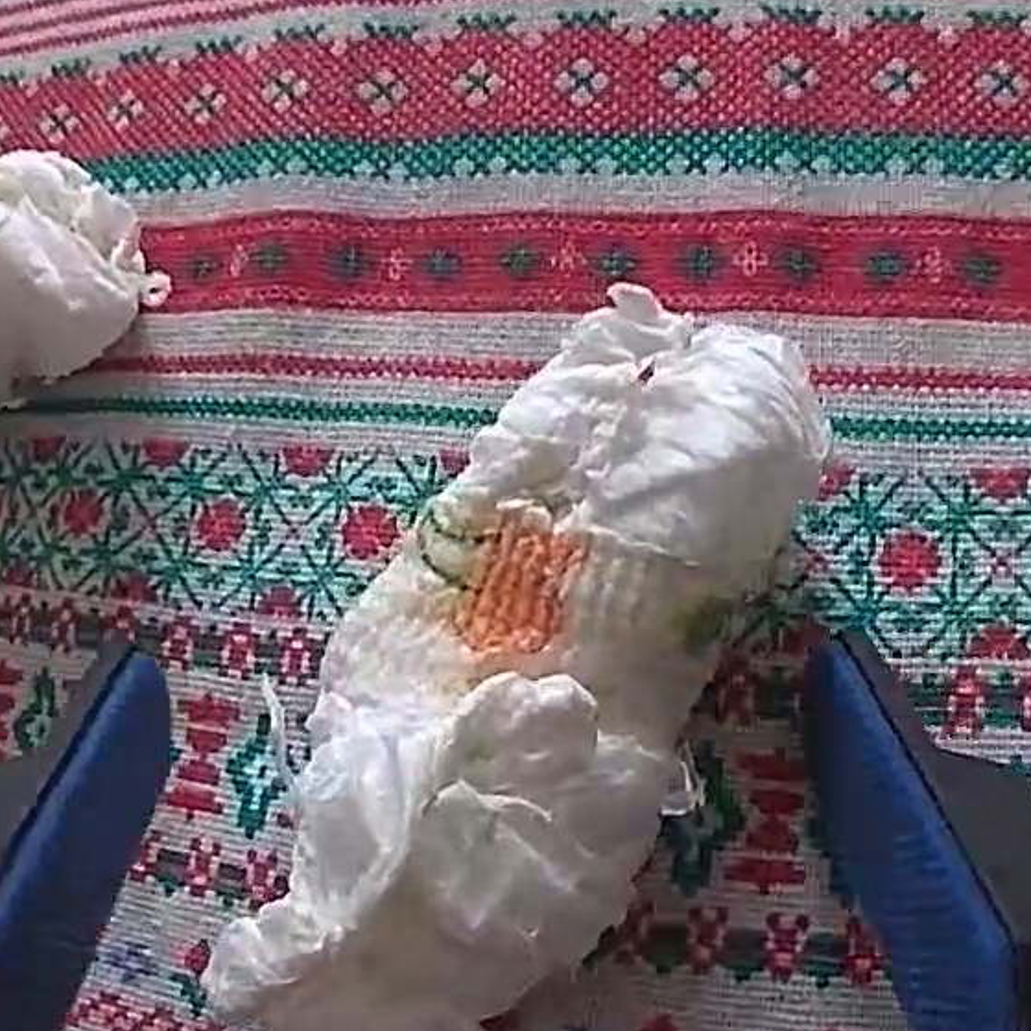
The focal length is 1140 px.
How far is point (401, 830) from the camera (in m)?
0.097
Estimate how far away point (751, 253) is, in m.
0.140
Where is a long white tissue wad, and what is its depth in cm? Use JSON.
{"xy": [493, 731], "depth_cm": 10.1}
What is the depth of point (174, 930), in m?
0.126
